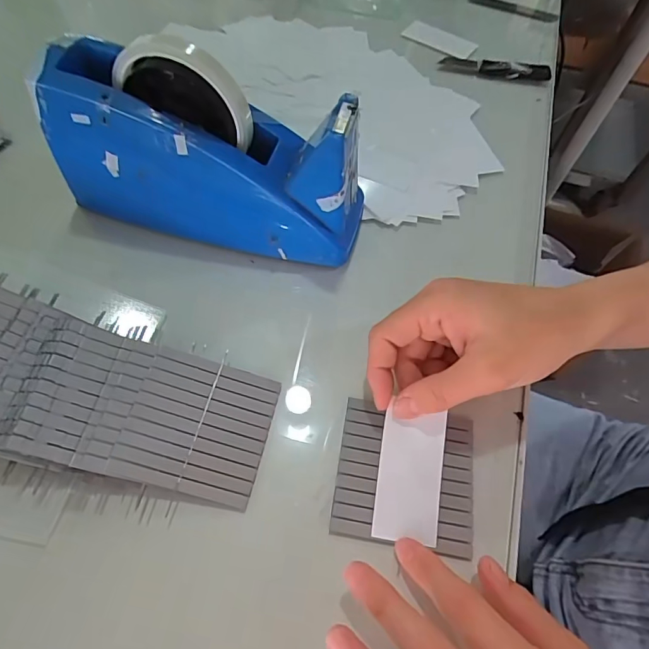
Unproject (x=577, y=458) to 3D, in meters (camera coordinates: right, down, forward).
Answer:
(0.223, 0.118, 0.407)

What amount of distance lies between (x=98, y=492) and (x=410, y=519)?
6.80 inches

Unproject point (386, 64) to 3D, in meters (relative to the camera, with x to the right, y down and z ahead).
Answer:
(0.063, -0.262, 0.465)

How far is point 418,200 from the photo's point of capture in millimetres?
372

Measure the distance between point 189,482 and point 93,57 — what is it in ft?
0.89

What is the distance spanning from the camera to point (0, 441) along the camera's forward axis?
0.787 feet

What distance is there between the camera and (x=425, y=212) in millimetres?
367

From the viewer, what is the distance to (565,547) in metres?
0.38

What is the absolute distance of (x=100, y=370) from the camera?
267mm

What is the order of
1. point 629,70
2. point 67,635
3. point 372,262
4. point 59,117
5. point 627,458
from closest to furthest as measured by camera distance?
point 67,635
point 59,117
point 372,262
point 627,458
point 629,70

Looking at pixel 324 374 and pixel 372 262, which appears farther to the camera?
pixel 372 262

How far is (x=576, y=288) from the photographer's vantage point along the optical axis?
0.26 m

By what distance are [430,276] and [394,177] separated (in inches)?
3.66

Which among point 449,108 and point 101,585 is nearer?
point 101,585

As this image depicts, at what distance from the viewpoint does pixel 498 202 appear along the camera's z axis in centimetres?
38.5

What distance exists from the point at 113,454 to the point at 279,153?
21.2 cm

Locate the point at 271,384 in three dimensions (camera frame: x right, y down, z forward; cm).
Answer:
(-3.3, 3.8, 29.0)

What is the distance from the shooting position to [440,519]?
0.839 ft

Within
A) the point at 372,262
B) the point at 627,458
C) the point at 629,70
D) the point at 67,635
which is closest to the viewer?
the point at 67,635

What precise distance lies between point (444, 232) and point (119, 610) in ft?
1.07

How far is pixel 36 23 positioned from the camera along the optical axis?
57.1cm

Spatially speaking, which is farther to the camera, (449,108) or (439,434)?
(449,108)

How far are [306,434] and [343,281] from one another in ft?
0.39
